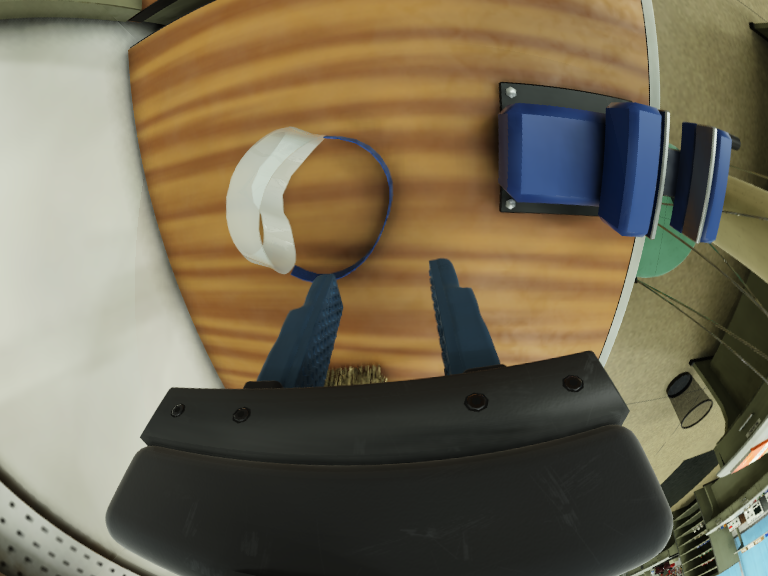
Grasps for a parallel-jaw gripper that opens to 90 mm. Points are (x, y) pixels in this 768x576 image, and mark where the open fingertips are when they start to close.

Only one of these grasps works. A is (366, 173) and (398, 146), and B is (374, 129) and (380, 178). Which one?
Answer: A

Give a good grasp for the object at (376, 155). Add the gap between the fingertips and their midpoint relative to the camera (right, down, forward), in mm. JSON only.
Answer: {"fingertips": [[374, 169], [395, 157]], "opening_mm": 25, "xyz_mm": [1, -128, 308]}

